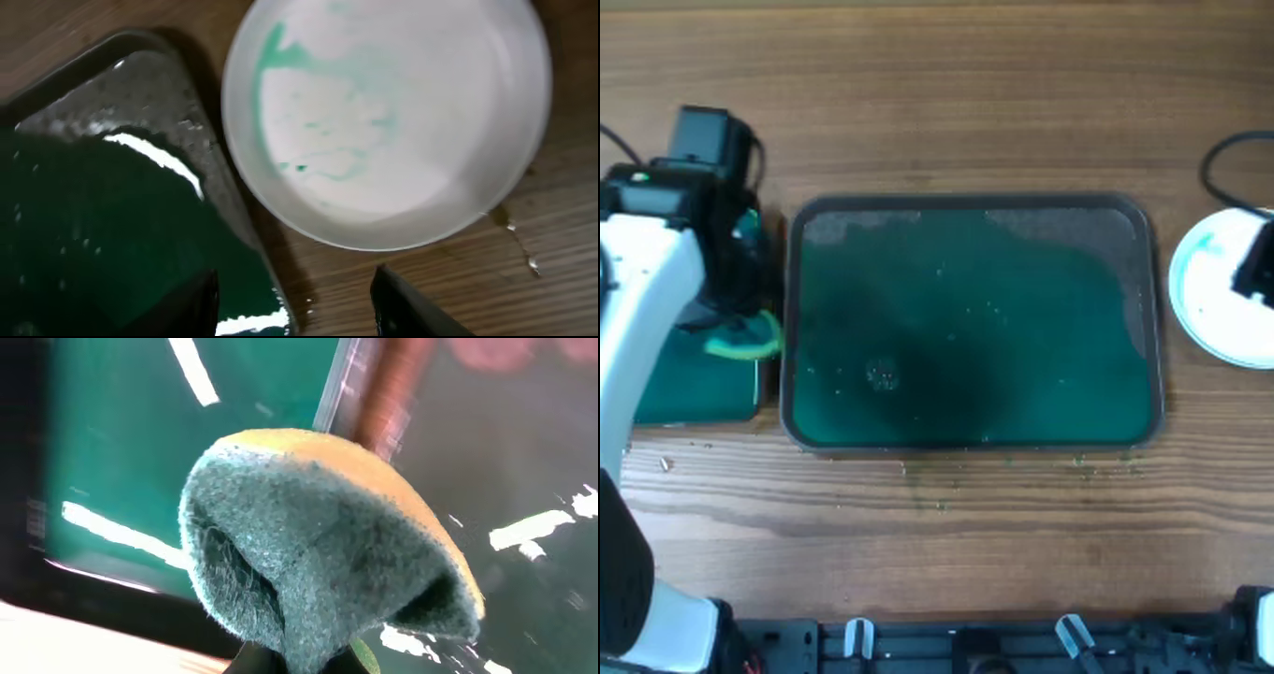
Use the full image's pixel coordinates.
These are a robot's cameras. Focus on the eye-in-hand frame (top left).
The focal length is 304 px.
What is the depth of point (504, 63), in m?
0.180
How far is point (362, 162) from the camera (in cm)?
21.1
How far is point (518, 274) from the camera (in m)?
0.209
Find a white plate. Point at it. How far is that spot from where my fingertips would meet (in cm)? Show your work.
Where the fingertips would meet: at (295, 278), depth ≈ 9.5 cm
White plate: at (392, 122), depth ≈ 20.3 cm
Forward = object depth − fingertip depth = 20.3 − 9.5 = 10.8 cm
Right of the fingertips ≈ 6.5 cm
Down from the fingertips ≈ -6.4 cm
Straight-line distance = √(forward² + right² + down²) = √(10.8² + 6.5² + (-6.4)²) = 14.1 cm
